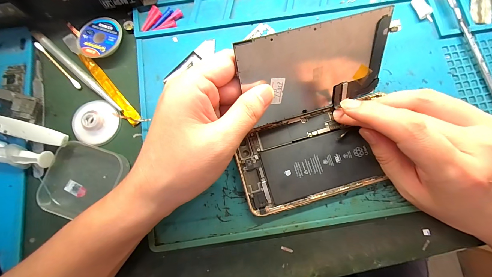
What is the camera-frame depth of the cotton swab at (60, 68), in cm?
21.2
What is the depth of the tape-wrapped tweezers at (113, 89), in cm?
20.9
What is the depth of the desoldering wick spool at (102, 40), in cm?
21.1
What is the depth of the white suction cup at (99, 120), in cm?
19.7
